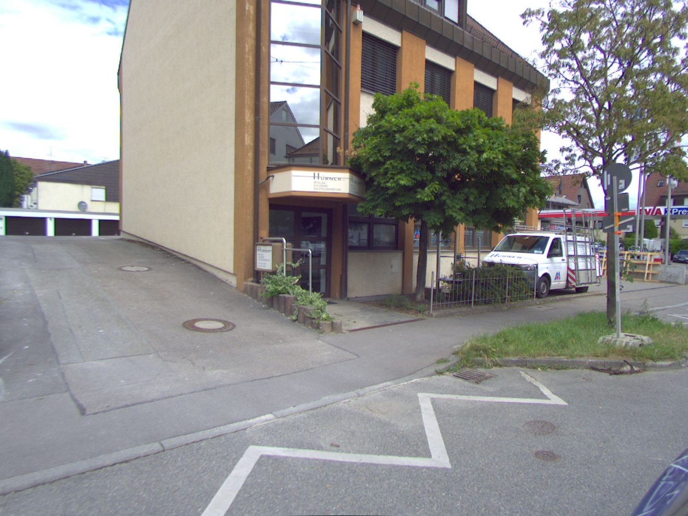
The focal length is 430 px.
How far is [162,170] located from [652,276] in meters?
24.3

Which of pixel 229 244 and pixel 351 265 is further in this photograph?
pixel 351 265

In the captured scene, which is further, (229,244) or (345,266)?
(345,266)

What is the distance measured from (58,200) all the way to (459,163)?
39.0 metres

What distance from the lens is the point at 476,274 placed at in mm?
9496

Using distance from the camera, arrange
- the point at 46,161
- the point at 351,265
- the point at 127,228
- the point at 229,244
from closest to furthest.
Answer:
the point at 229,244 → the point at 351,265 → the point at 127,228 → the point at 46,161

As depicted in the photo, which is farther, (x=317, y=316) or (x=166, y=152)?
(x=166, y=152)

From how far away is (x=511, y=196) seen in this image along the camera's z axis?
8.26 metres

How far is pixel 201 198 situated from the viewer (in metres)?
10.7

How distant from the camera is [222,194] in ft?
31.6

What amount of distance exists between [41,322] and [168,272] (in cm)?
410

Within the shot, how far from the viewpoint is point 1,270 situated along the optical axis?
8.32 meters

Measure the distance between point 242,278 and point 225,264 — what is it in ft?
3.06

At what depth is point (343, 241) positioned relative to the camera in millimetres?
10538

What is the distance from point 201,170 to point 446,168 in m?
6.11

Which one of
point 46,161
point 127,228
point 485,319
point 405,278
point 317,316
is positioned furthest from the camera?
point 46,161

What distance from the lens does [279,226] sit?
12340 mm

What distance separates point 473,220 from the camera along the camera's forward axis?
27.7 ft

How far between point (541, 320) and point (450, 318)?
1.86 metres

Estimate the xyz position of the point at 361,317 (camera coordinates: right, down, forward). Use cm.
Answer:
(33, 109, 812)

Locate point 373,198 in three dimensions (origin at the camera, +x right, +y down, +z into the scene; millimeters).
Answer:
(611, -1170, 8720)

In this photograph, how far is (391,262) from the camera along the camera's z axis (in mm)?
11797

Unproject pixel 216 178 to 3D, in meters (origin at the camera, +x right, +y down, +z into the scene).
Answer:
(-2.99, -1.80, 9.95)
